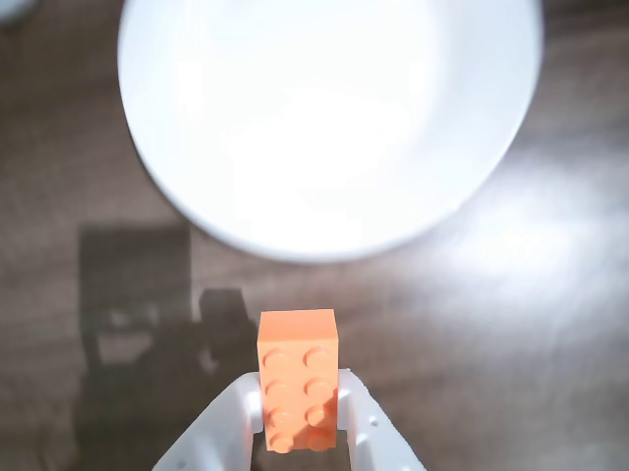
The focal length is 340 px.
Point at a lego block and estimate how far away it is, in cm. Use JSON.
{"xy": [298, 379], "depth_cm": 9.7}
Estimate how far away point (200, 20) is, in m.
0.190
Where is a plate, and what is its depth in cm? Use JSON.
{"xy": [324, 118], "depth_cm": 17.8}
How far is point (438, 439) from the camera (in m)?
0.160
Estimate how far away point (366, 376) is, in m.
0.169
